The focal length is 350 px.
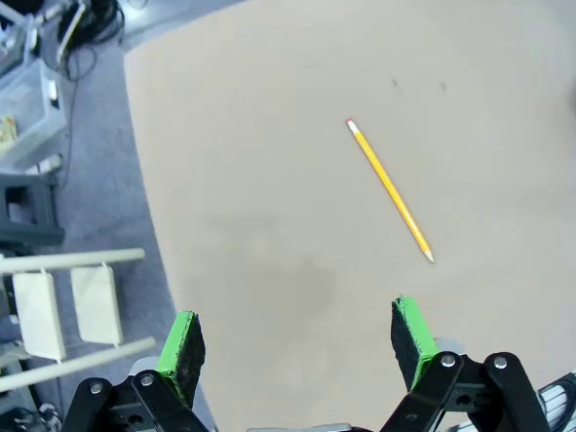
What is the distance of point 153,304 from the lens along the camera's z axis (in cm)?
135.5

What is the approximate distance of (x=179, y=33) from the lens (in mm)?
410

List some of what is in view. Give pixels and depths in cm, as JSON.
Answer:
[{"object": "pencil", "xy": [391, 190], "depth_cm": 36.7}]

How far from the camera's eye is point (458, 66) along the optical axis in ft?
1.18

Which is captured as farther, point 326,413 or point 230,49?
point 230,49

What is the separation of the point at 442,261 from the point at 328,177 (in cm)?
15.7

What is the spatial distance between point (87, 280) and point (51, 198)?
0.60 metres

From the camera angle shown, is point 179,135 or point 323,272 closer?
point 323,272

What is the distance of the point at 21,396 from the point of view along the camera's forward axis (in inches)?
51.60

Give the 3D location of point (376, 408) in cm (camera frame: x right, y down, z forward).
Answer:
(10.6, 22.6, 36.7)

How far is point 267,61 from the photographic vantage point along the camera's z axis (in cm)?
39.3

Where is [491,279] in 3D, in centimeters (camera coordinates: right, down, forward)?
(23.2, 7.2, 35.2)

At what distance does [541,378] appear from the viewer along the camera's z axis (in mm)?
338

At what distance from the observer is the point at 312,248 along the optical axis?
0.38 m

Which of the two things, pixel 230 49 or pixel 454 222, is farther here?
pixel 230 49

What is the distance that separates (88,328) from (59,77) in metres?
1.27

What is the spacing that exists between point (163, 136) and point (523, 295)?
47.7 cm

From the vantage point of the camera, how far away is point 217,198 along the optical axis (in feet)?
1.30
